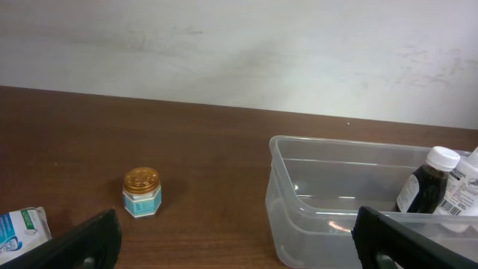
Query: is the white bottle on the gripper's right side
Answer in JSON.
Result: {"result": true}
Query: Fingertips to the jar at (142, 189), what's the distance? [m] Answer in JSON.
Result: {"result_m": 0.213}
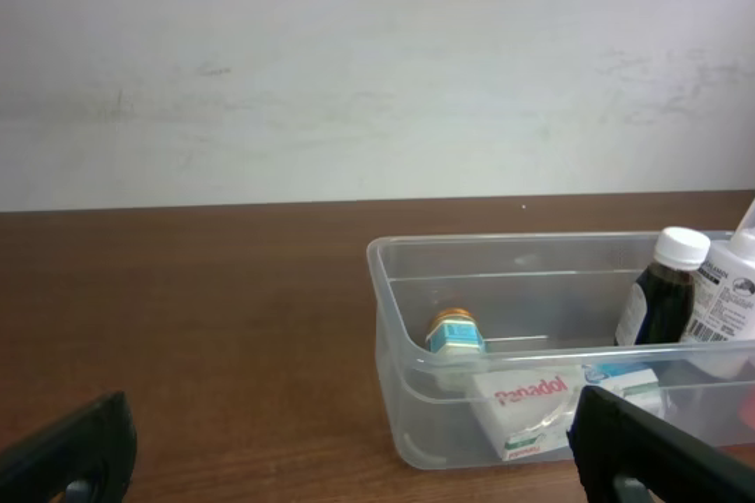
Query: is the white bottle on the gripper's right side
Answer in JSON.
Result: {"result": true}
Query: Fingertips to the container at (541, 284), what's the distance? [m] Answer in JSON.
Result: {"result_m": 0.294}
